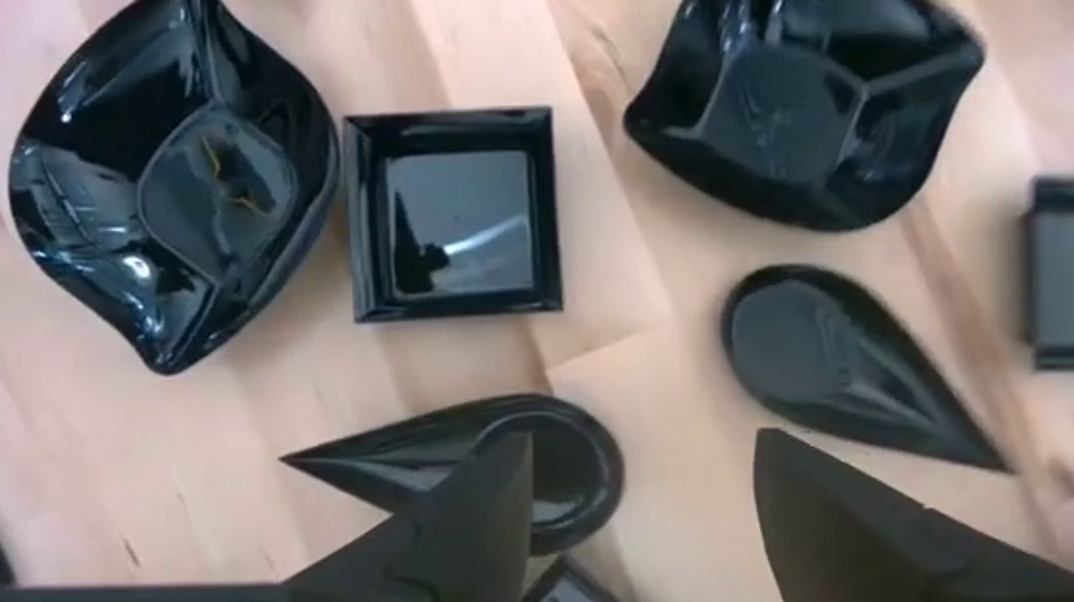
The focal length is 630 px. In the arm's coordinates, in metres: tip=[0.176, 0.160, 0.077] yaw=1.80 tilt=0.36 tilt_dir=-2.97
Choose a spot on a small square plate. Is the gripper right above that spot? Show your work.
Small square plate: pixel (451, 172)
Where the gripper would land: (615, 407)
Offset right in the image ≈ -0.051 m
Offset up in the image ≈ 0.073 m
Image right, in the arm's axes = (cos(yaw), sin(yaw)) = (cos(1.80), sin(1.80)) = (-0.227, 0.974)
Image up, in the arm's axes = (-sin(yaw), cos(yaw)) = (-0.974, -0.227)
Move = offset right × image right + offset up × image up = -0.051 × (-0.227, 0.974) + 0.073 × (-0.974, -0.227) = (-0.060, -0.066) m
New position = tip + move = (0.176, 0.160) + (-0.060, -0.066) = (0.116, 0.094) m
Length of the move = √((-0.060)² + (-0.066)²) = 0.089 m
Lined up (within 0.02 m)? 0.089 ≥ 0.02, so no
